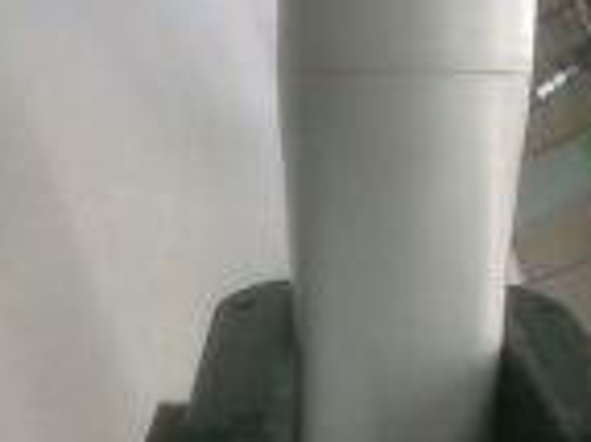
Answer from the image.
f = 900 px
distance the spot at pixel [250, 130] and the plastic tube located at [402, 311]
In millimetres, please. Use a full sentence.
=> The segment joining the spot at pixel [250, 130] and the plastic tube located at [402, 311] has a length of 220 millimetres.
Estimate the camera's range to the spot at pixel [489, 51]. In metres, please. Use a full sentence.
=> The spot at pixel [489, 51] is at a depth of 0.078 metres.
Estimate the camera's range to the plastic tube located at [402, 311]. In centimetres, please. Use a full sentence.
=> The plastic tube located at [402, 311] lies at roughly 8.0 centimetres from the camera.
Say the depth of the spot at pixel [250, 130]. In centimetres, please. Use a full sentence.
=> Measured from the camera, the spot at pixel [250, 130] is 29.5 centimetres away.
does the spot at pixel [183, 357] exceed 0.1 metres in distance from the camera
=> yes
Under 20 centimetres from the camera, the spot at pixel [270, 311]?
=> yes
